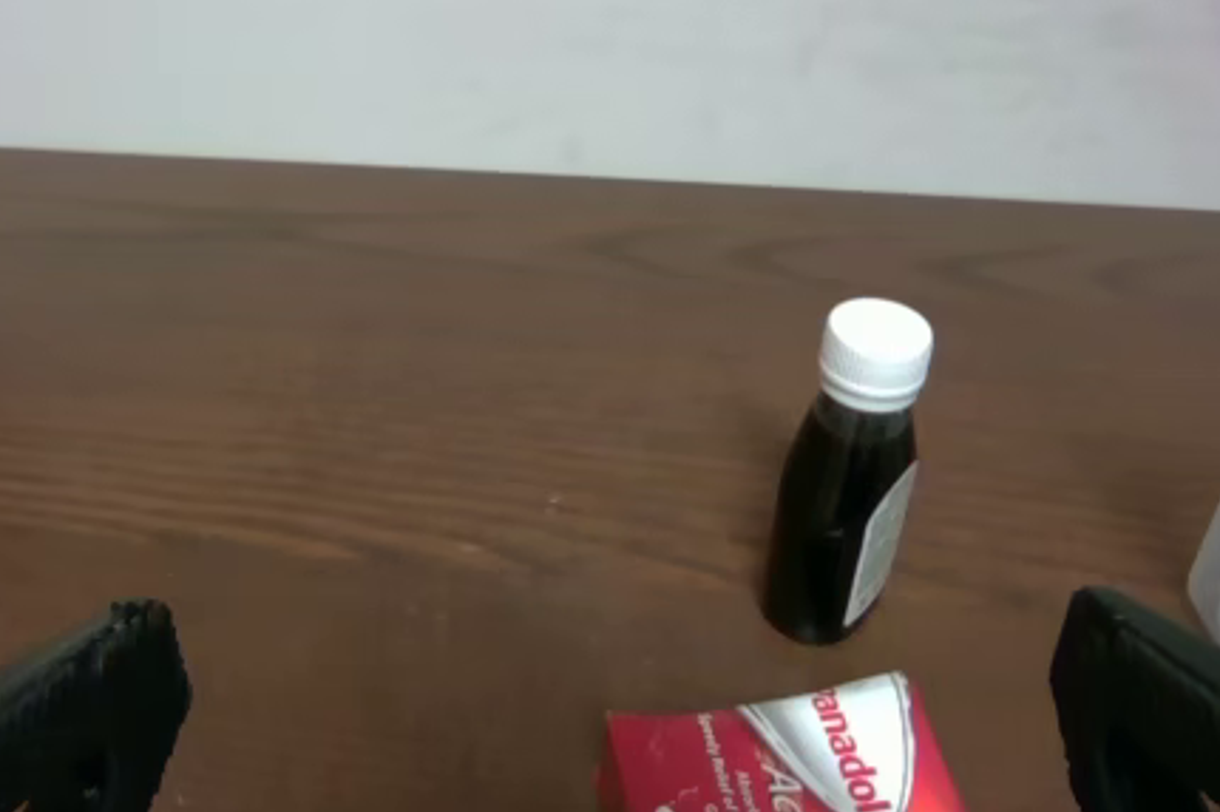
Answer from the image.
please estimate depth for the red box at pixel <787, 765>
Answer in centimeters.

Approximately 22.7 cm

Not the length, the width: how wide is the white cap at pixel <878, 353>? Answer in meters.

Approximately 0.029 m

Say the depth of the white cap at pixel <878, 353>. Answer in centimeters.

Approximately 25.3 cm

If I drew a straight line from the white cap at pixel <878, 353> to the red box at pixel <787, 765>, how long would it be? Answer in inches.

Approximately 4.3 in

